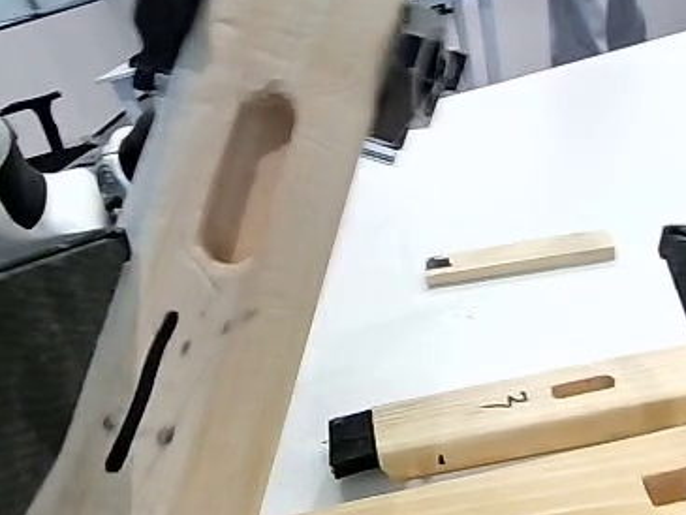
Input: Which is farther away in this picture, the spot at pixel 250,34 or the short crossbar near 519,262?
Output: the short crossbar near 519,262
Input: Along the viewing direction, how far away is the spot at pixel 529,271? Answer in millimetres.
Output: 402 mm
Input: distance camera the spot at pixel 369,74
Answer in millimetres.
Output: 107 mm
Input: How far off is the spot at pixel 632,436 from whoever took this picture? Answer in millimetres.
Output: 257 mm
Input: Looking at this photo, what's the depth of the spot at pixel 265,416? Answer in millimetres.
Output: 114 mm
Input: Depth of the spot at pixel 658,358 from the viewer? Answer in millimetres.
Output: 278 mm
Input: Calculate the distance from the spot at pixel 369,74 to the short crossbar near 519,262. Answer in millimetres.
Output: 320 mm
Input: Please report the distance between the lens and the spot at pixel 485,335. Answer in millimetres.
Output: 361 mm
